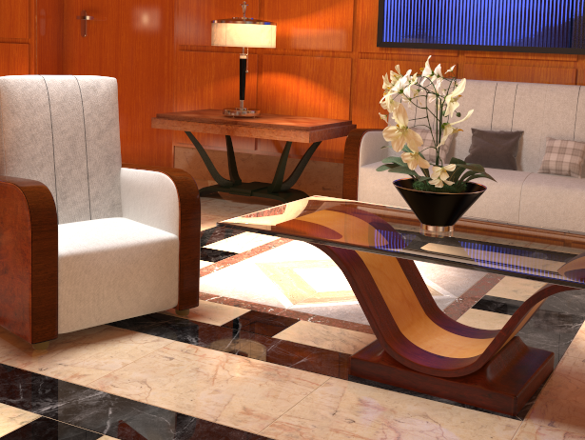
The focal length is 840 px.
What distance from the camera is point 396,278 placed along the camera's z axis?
3137mm

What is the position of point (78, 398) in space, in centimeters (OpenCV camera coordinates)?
(-67, 56, 274)

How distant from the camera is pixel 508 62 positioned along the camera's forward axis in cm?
557

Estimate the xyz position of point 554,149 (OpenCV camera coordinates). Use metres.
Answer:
(1.59, -0.43, 5.08)

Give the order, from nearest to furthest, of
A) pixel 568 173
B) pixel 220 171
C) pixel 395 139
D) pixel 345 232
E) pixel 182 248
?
pixel 395 139 < pixel 345 232 < pixel 182 248 < pixel 568 173 < pixel 220 171

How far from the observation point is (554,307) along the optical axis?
3.82 meters

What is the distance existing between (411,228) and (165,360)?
100cm

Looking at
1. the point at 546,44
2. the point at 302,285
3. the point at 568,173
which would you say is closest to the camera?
the point at 302,285

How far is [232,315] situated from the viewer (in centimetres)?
357

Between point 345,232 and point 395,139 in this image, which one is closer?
point 395,139

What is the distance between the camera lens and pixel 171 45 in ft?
23.8

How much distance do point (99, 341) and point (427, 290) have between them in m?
1.26

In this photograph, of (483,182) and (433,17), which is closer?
(483,182)

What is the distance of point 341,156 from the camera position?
6257mm

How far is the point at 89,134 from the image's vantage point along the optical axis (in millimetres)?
3538

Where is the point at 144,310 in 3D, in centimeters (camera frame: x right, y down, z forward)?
(-58, 35, 336)

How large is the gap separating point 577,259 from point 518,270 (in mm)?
281

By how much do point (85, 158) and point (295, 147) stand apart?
3.04 meters

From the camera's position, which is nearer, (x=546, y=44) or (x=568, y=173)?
(x=568, y=173)

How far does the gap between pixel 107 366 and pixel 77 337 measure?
1.06 ft

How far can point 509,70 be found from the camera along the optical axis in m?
5.55

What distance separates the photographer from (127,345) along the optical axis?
3203 millimetres

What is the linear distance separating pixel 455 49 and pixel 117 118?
282cm
